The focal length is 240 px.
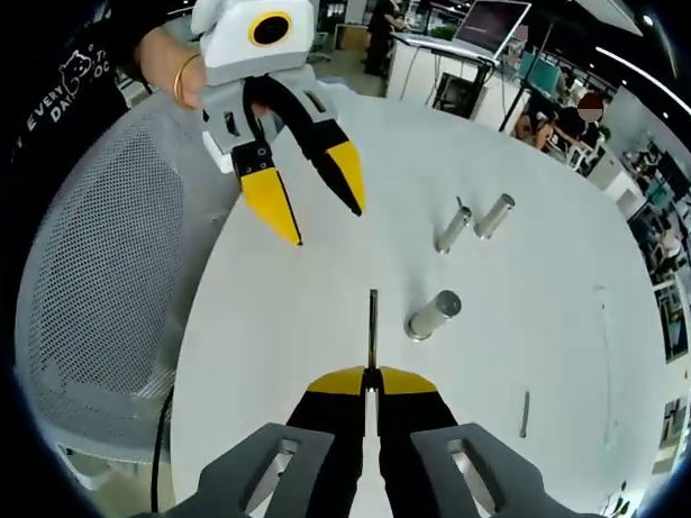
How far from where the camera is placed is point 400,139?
357 mm

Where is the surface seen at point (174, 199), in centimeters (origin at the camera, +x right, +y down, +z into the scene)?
(-22.3, -7.7, 24.4)

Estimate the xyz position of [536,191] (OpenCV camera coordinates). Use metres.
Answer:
(0.367, -0.133, 0.338)

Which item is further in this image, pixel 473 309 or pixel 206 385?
pixel 473 309

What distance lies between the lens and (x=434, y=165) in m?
0.327

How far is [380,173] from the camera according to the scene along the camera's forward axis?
11.92 inches

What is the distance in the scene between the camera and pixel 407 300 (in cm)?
21.3

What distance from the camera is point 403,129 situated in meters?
0.378

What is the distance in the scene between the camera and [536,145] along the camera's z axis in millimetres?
1369

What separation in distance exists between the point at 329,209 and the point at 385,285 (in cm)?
10.7

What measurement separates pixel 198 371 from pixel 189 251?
0.557 ft

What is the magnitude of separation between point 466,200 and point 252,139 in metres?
0.281

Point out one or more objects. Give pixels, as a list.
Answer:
- thin pin (373, 329)

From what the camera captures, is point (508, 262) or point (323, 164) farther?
point (508, 262)

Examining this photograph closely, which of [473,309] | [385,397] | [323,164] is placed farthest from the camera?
[473,309]

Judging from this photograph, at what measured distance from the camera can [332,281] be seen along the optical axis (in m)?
0.218

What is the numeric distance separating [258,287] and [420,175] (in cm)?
25.4

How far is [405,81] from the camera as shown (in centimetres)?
149.7
